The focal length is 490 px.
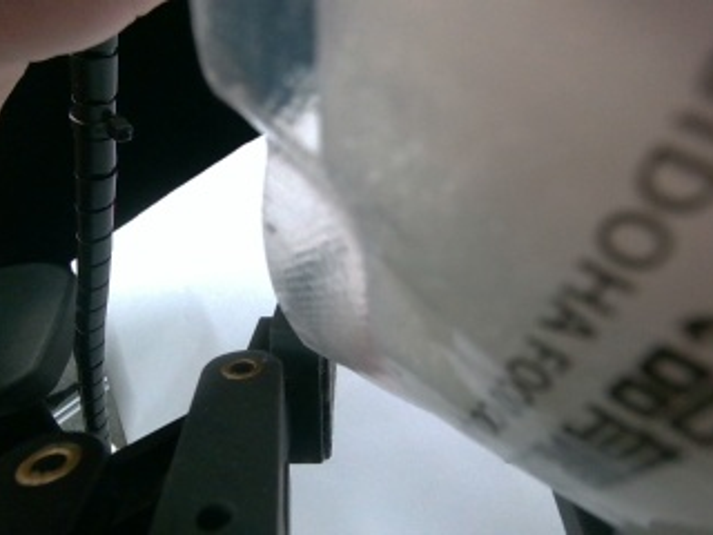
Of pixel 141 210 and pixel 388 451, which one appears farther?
pixel 141 210

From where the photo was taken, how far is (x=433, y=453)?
217 mm

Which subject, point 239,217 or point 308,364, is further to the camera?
point 239,217

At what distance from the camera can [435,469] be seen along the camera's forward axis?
212 millimetres

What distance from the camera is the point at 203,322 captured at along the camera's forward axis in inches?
12.37

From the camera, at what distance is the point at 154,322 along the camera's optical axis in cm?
33.1

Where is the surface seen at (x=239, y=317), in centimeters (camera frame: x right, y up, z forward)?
(-7.4, -3.2, 30.6)

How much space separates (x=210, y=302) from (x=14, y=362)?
0.12 meters

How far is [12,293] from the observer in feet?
0.80

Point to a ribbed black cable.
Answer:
(92, 224)

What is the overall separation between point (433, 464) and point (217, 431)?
169mm

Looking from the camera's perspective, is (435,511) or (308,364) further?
(435,511)

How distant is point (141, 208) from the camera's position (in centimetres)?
42.2

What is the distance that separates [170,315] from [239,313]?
0.186ft

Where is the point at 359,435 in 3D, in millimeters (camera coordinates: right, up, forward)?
(2, -81, 233)

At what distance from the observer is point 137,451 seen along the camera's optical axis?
72 mm

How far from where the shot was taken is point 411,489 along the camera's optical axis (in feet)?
0.69

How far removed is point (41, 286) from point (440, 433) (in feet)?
0.69
